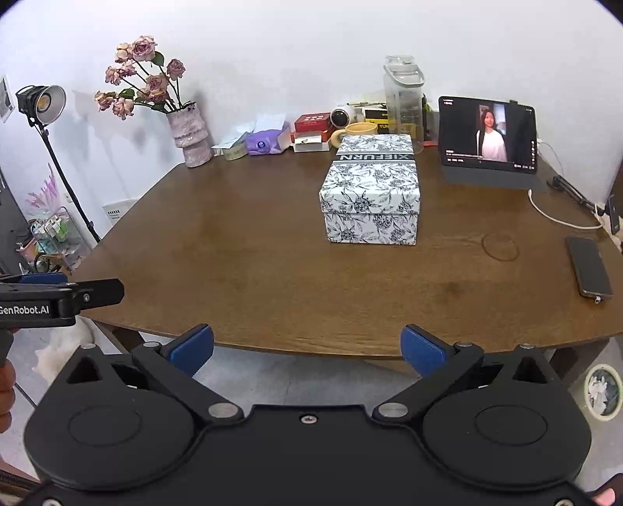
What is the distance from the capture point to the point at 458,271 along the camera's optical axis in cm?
41.0

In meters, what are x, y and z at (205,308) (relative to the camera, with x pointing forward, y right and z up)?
(0.452, -0.167, -0.087)

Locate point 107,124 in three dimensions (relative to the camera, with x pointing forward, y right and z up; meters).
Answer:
(1.041, -0.953, 0.623)

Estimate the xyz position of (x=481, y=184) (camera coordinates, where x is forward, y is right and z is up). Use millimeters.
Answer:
(578, 409, 165)

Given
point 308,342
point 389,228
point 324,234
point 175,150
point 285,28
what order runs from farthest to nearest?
point 175,150
point 285,28
point 324,234
point 389,228
point 308,342

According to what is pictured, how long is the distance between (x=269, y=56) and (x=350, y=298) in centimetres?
81.8

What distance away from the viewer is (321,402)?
38.67 inches

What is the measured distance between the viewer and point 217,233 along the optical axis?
24.01 inches

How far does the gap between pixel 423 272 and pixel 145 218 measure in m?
0.75

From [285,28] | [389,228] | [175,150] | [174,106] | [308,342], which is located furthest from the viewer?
[175,150]

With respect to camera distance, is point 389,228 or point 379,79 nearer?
point 389,228

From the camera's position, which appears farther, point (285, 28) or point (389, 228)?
point (285, 28)

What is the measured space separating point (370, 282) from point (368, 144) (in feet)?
1.03

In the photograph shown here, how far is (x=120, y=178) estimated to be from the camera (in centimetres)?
124.9

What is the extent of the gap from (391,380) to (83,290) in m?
1.07

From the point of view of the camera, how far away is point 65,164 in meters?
1.25

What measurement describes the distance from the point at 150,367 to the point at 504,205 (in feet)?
2.15

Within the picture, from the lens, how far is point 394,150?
0.54 meters

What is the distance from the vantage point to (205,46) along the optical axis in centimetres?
77.2

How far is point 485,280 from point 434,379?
1.313 feet

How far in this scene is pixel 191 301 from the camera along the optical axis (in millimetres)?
468

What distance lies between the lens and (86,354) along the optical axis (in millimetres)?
66

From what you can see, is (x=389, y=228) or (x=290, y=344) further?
(x=389, y=228)
